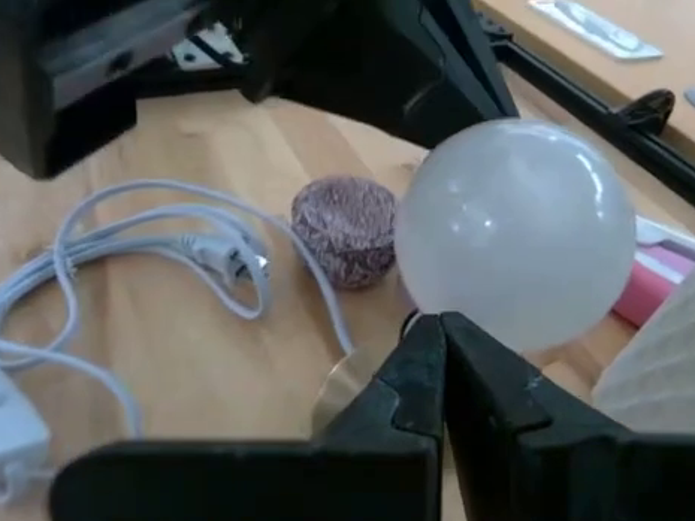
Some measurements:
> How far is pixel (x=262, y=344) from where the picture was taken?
23.8cm
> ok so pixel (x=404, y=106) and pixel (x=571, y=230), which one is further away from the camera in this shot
Pixel (x=404, y=106)
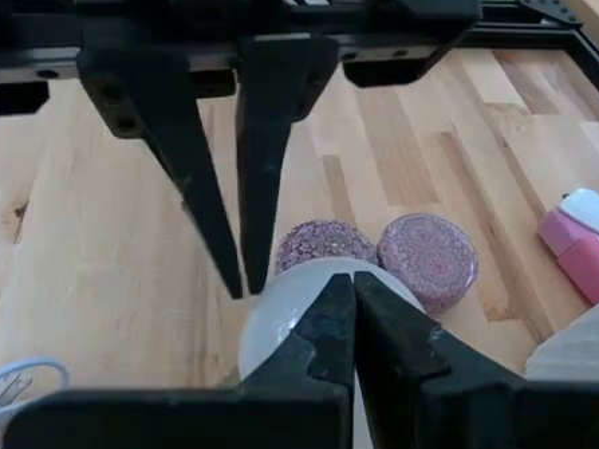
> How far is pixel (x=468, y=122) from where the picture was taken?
39.2cm
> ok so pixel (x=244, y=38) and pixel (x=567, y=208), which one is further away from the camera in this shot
Pixel (x=567, y=208)
